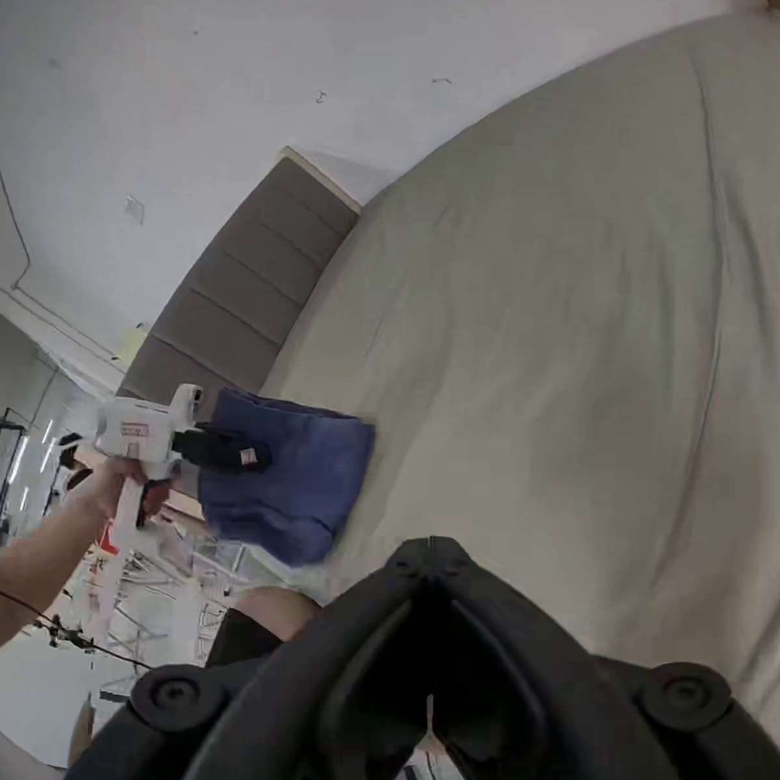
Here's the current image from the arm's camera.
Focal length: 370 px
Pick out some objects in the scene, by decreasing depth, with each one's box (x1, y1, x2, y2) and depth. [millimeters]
gray upholstered headboard: [119, 158, 357, 403]; 930 mm
blue folded cloth: [199, 389, 375, 567]; 428 mm

